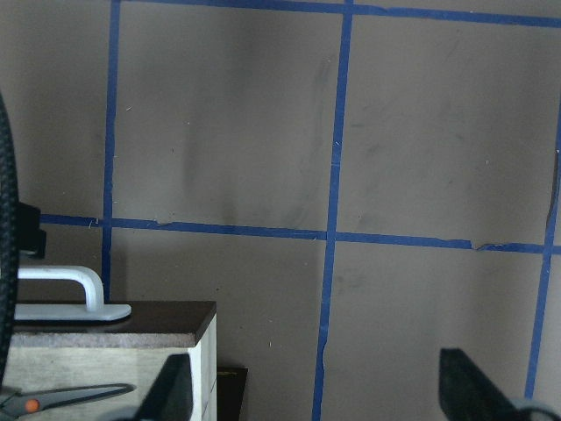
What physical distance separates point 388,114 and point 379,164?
5.3 cm

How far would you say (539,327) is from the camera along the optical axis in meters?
0.452

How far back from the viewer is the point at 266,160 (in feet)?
1.434

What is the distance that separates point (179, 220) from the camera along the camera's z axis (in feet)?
1.454

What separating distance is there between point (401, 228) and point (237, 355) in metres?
0.230

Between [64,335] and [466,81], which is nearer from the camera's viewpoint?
[64,335]

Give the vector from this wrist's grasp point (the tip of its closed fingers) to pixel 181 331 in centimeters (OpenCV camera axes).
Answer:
(-8.6, 3.1, 14.2)

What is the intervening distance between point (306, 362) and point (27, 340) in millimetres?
275

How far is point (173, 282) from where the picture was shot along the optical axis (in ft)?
1.474

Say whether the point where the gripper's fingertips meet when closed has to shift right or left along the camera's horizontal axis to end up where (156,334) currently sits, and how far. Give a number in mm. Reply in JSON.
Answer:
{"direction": "left", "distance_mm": 105}

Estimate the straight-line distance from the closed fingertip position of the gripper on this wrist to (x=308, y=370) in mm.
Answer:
321

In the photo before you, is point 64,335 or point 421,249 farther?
point 421,249

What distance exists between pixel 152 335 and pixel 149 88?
0.261 m

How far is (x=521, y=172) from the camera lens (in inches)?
17.19

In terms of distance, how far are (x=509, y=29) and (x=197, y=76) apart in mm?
330

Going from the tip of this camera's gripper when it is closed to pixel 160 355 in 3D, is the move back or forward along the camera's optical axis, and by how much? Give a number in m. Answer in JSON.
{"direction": "forward", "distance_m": 0.148}

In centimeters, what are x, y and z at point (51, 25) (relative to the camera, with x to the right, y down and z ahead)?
(-24.2, -19.6, 42.5)

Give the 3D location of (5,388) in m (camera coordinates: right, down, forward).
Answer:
(-0.214, 0.137, 0.314)

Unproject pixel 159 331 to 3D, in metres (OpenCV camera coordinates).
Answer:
(-0.091, 0.090, 0.305)

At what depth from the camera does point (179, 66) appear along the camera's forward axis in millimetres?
428

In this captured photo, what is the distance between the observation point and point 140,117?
1.422ft

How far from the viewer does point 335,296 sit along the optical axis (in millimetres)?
450

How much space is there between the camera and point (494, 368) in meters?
0.456

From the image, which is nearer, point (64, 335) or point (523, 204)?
point (64, 335)

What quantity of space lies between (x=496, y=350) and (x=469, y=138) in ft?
0.780
